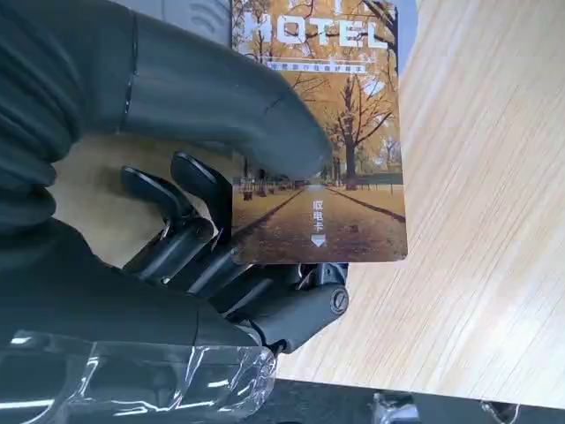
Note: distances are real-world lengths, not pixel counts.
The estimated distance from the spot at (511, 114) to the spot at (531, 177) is 4 centimetres.
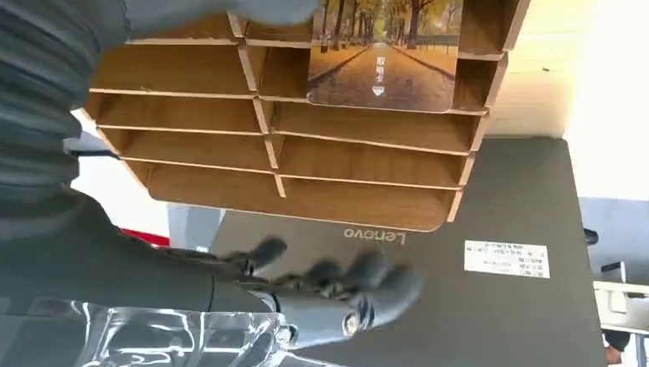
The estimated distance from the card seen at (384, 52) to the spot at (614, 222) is 324 centimetres.
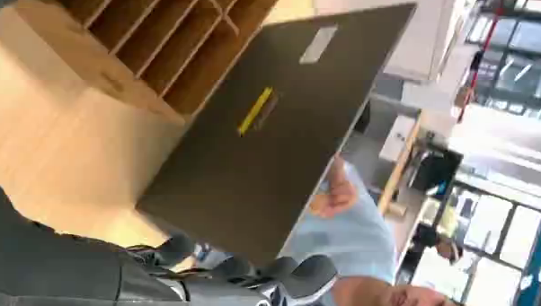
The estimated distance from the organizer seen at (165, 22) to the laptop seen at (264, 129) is 19 centimetres.
